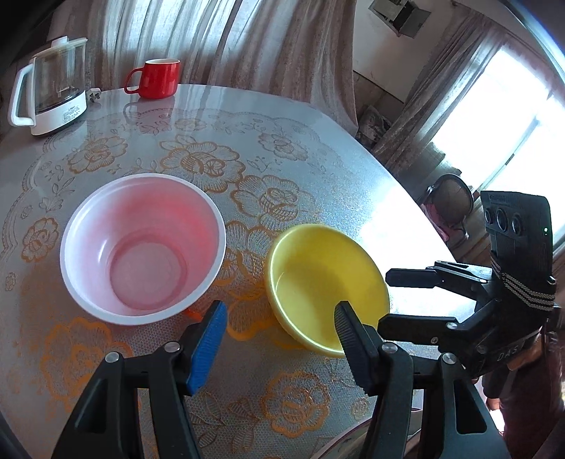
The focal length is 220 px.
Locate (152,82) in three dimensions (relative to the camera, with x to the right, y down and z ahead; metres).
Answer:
(-0.257, -0.331, 0.285)

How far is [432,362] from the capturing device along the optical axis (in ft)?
0.202

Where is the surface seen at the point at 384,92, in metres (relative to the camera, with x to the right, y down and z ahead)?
(1.273, -1.890, 1.932)

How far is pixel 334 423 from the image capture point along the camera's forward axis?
12.9 centimetres

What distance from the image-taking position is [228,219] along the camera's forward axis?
21.2cm

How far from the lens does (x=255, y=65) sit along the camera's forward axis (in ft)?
3.663

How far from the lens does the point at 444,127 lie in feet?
4.877

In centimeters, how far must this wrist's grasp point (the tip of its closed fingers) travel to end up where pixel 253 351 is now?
5.1

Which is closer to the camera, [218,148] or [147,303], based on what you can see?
[147,303]

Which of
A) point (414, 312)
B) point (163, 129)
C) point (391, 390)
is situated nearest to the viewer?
point (391, 390)

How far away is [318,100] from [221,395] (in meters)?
1.803

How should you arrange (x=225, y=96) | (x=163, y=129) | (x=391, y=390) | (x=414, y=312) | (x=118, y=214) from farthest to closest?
(x=225, y=96) > (x=163, y=129) > (x=414, y=312) > (x=118, y=214) > (x=391, y=390)

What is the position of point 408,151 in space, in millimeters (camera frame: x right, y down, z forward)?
(1356, -1004, 1836)

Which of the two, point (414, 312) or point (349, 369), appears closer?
point (349, 369)

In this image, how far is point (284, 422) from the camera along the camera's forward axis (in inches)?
4.75

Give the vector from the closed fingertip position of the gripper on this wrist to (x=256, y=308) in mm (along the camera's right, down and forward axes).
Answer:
(-19, 16, 39)

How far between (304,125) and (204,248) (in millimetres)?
445

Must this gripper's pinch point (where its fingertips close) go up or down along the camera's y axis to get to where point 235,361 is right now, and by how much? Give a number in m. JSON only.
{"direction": "down", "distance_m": 0.048}

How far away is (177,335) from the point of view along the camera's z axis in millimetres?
133

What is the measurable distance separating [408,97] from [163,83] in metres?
2.472

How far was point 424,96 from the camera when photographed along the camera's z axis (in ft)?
4.661

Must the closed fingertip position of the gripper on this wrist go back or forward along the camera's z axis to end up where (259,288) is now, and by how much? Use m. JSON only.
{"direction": "forward", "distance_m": 0.052}

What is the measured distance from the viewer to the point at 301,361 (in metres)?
0.156

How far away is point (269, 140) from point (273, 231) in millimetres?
210

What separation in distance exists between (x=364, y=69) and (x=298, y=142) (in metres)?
2.328

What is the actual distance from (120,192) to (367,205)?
341 millimetres

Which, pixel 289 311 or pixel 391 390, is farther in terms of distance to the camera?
pixel 289 311
